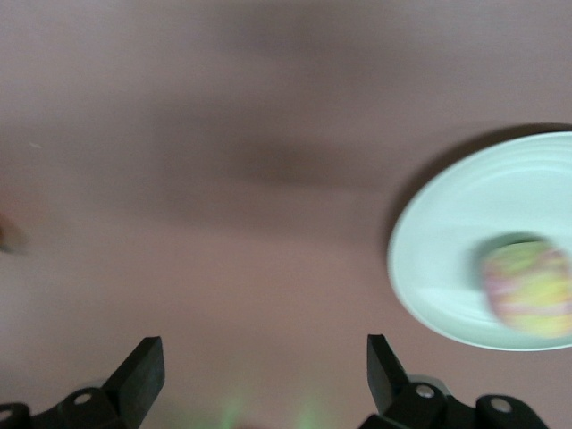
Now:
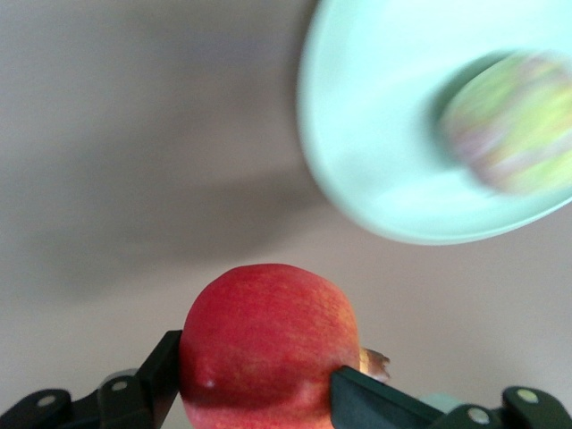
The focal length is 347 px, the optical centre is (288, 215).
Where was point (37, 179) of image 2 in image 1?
[212, 189]
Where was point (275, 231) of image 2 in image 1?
[339, 281]
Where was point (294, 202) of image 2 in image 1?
[362, 268]
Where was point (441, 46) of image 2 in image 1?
[498, 218]
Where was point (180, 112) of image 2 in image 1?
[320, 189]
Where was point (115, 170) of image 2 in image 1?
[261, 203]
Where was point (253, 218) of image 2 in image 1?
[329, 267]
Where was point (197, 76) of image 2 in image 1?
[342, 175]
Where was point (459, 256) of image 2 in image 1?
[459, 353]
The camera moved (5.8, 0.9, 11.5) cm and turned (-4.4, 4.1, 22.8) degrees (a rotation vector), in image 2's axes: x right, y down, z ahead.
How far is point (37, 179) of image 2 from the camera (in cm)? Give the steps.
Same point in image 1: (212, 189)
Lens distortion: small
With the camera's turn undone = (212, 189) rotated by (4.4, -4.1, -22.8) degrees = (176, 199)
Shift in x = 176 - 37 = 139 px
Pixels from centre = 176 - 288 = -112 px
Depth = (focal length · move right - pixels from centre · move ahead) / shift = (347 · 5.8 - (-112) · 11.5) / 139 = (2012.6 - (-1288)) / 139 = 3300.6 / 139 = 23.7 cm
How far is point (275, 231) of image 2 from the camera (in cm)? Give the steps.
Same point in image 1: (339, 281)
Lens distortion: small
With the camera's turn undone = (339, 281) rotated by (4.4, -4.1, -22.8) degrees = (330, 234)
Shift in x = 330 - 275 = 55 px
Pixels from centre = 330 - 288 = 42 px
Depth = (focal length · move right - pixels from centre · move ahead) / shift = (347 · 5.8 - 42 · 11.5) / 55 = (2012.6 - 483) / 55 = 1529.6 / 55 = 27.8 cm
